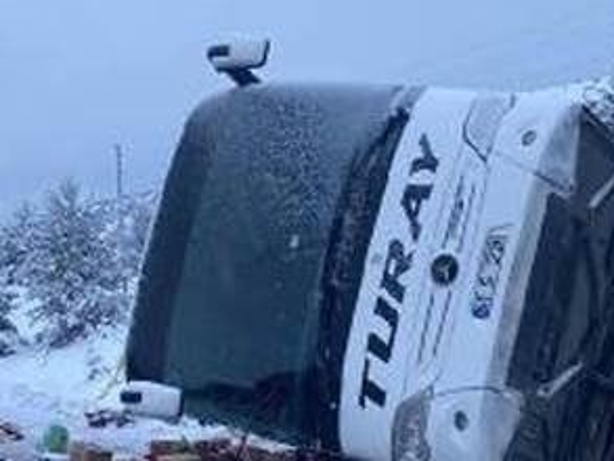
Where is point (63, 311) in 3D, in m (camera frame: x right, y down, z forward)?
(-5.86, 1.95, 42.06)

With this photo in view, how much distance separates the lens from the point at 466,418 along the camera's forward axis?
29.6 ft

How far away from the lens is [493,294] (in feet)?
30.3

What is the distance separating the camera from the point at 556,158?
9.33 m

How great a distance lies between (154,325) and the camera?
10406mm

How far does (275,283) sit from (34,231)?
125 ft

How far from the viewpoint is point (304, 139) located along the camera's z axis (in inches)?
396

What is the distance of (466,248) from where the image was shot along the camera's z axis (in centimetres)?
935

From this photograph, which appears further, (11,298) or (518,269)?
(11,298)

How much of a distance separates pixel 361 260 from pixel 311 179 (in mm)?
617

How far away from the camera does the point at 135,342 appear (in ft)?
34.5

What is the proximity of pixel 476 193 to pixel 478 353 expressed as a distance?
2.95ft

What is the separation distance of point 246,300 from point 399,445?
134 cm

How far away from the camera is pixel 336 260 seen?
9.70 m

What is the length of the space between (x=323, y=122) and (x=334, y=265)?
90 cm

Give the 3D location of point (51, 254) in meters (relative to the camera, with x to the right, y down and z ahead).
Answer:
(-6.25, 0.60, 42.75)

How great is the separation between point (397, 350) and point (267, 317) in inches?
35.7

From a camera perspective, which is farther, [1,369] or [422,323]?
[1,369]

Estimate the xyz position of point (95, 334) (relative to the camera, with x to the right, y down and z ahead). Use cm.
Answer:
(-499, 245, 4113)

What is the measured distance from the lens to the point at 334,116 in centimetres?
1009
